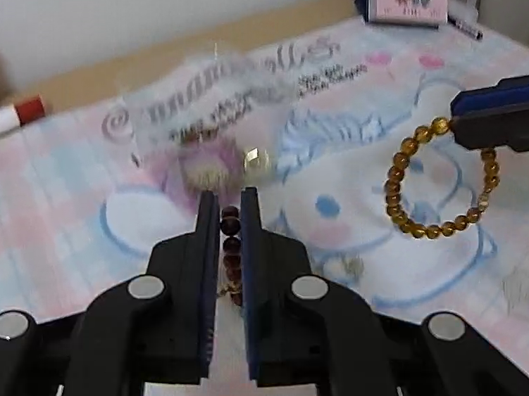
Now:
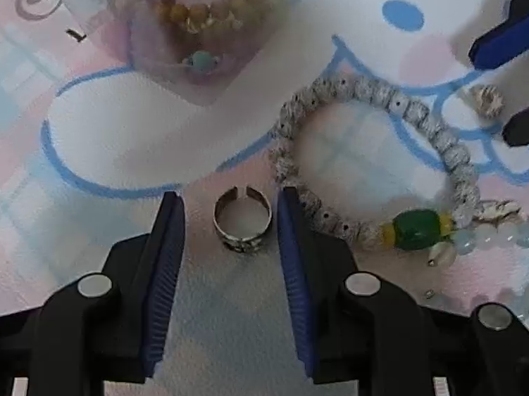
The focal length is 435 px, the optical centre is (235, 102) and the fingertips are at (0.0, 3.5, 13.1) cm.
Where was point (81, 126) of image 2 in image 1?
[125, 213]
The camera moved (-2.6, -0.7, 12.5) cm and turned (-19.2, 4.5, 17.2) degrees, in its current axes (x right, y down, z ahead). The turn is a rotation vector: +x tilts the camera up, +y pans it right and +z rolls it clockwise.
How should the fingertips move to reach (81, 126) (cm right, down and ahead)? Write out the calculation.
In image 1: (125, 213)
Lens distortion: small
Corrected for the turn = (125, 213) rotated by (19.2, -4.5, -17.2) degrees = (109, 100)
Parallax in x = 109 - 81 = 28 px
Pixels from centre = 109 - 235 = -126 px
Depth = (focal length * move right - pixels from centre * move ahead) / parallax = (435 * (-2.6) - (-126) * 12.5) / 28 = (-1131 - (-1575)) / 28 = 444 / 28 = 15.9 cm
Right of the camera ≈ -5.9 cm
Down from the camera ≈ 1.0 cm
From the fingertips = (right, down, depth) - fingertips = (-5.9, 1.0, 15.9) - (0.0, 3.5, 13.1) = (-5.9, -2.5, 2.8) cm
Is that point where the fingertips would close? no
